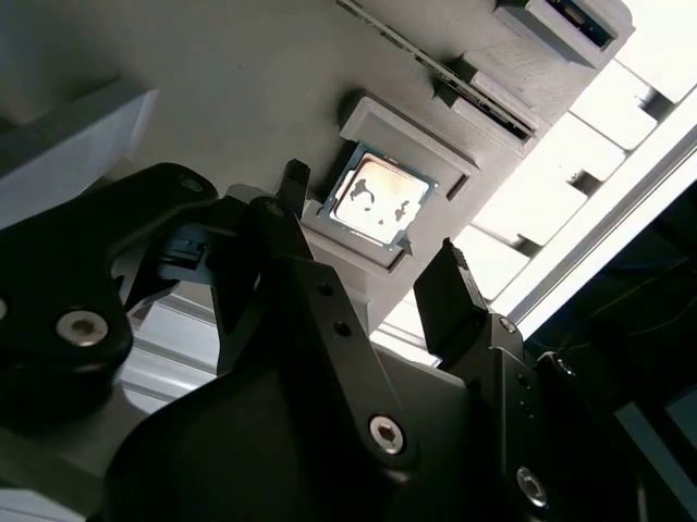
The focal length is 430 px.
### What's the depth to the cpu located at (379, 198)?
17.7 centimetres

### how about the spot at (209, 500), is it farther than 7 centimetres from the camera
No

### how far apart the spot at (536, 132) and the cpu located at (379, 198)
6.3 centimetres

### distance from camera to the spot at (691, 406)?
102.5 centimetres

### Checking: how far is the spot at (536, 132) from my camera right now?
15.2 centimetres

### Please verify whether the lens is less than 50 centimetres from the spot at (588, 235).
Yes

